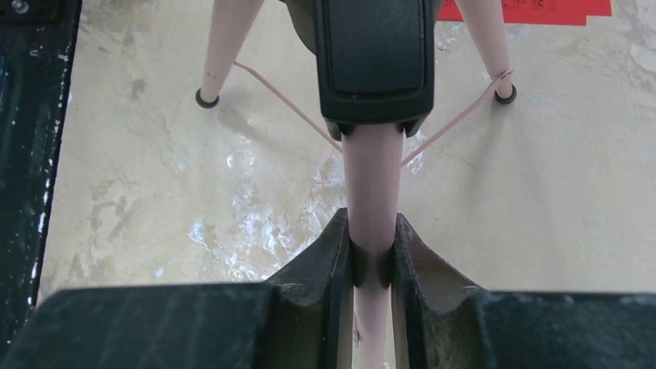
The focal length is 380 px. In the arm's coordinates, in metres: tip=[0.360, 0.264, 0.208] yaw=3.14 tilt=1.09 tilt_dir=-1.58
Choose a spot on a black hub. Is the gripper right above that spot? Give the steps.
Black hub: at (370, 38)
Where the gripper would land: (372, 240)
Error right in the image: about 0.000 m
Error up in the image: about 0.032 m
Image right, in the arm's axes = (cos(yaw), sin(yaw)) = (cos(3.14), sin(3.14)) = (-1.000, 0.002)
Image up, in the arm's axes = (-sin(yaw), cos(yaw)) = (-0.002, -1.000)
Move = error right * image right + error up * image up = 0.000 * (-1.000, 0.002) + 0.032 * (-0.002, -1.000) = (0.000, -0.032) m
New position = tip + move = (0.360, 0.264) + (0.000, -0.032) = (0.360, 0.232) m
Length of the move = sqrt(0.000^2 + (-0.032)^2) = 0.032 m
Lined up (within 0.02 m)? 0.032 >= 0.02, so no
